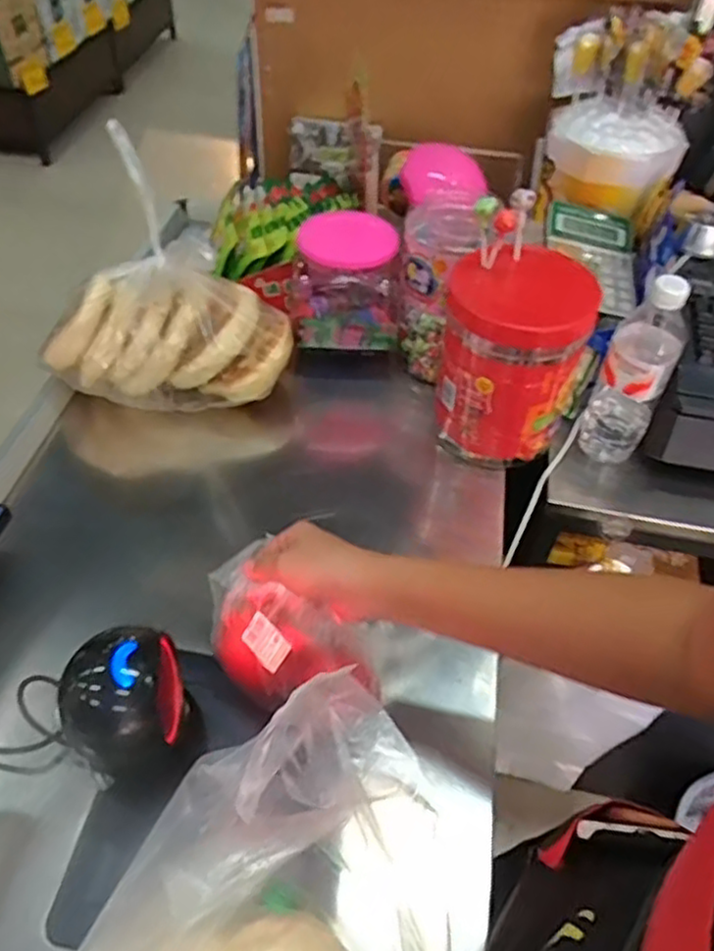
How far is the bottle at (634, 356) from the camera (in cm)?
74.8
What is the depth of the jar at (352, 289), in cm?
85.0
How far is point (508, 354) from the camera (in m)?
0.700
